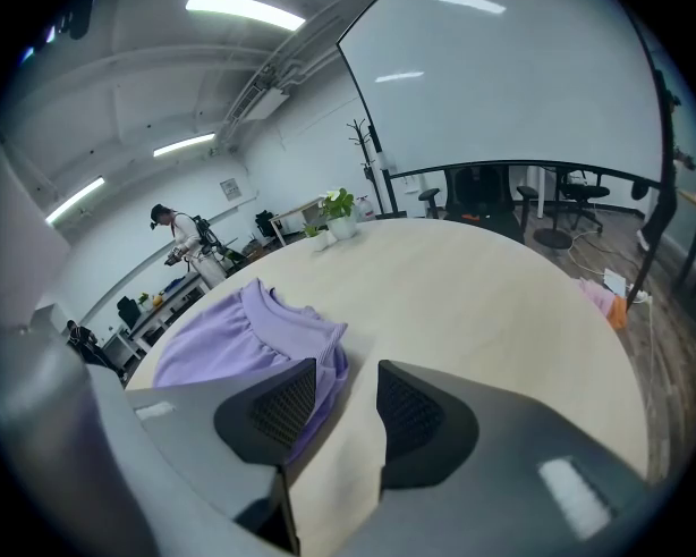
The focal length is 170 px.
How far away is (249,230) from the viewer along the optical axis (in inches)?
174.17

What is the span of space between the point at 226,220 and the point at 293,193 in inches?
78.34

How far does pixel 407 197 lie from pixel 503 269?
2.659 metres

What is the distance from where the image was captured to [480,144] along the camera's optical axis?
43.3 cm

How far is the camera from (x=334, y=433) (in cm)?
11.2

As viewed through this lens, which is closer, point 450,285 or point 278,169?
point 450,285

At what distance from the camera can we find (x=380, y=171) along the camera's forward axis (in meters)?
2.475

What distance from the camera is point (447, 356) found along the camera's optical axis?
0.135m

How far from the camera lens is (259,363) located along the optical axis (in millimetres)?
164

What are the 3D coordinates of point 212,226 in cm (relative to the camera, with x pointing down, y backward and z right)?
(-132.0, -360.4, -344.4)

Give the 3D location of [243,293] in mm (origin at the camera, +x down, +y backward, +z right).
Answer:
(31, -323, -217)

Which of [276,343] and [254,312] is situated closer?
[276,343]

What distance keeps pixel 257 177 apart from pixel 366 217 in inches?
135.55

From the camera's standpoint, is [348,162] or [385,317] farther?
[348,162]

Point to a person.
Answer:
(177, 236)

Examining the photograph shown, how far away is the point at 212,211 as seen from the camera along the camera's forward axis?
355.4cm

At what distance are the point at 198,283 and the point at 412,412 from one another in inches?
66.22

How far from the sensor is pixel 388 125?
68.0 cm
